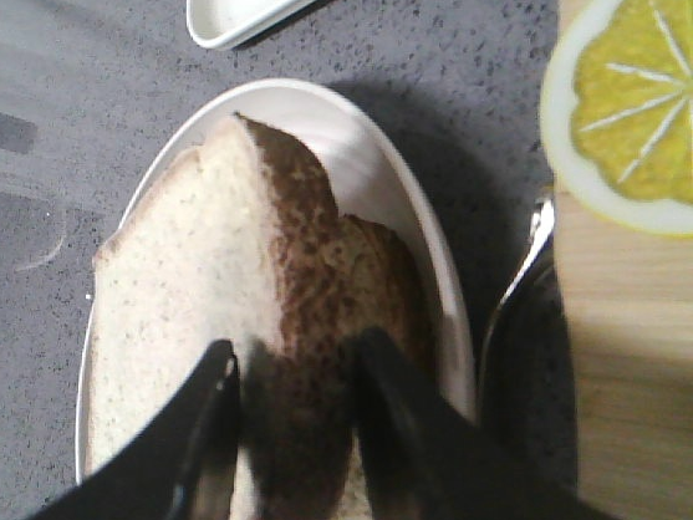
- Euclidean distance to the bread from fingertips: 1.1 in
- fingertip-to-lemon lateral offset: right: 2.3 in
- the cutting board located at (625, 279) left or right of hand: right
